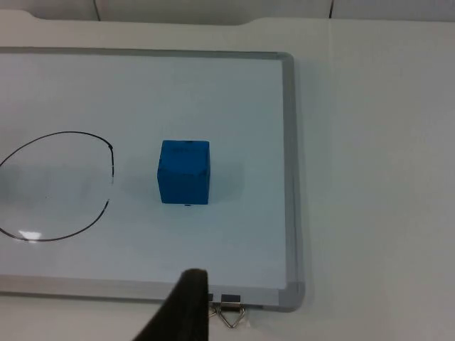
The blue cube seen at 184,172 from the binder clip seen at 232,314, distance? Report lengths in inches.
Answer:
5.6
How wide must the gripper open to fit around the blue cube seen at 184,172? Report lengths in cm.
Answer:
5.2
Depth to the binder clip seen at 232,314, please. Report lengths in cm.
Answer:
39.4
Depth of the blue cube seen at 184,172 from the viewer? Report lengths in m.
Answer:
0.426
